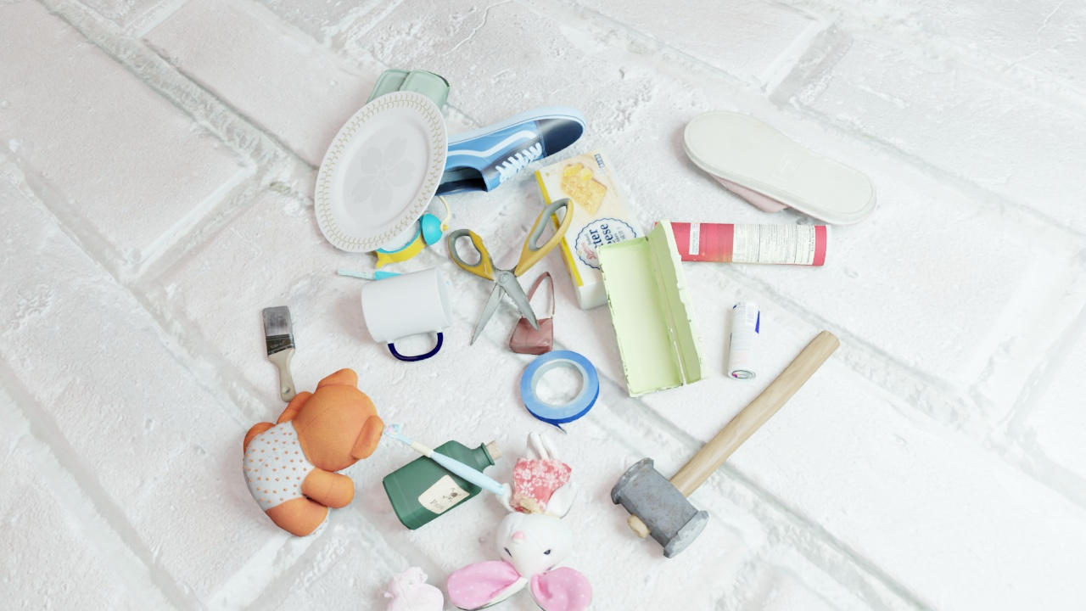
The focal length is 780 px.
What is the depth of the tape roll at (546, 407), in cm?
93.5
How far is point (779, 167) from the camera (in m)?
0.99
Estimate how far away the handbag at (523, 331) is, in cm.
99.1
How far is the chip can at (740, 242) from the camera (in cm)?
97.6
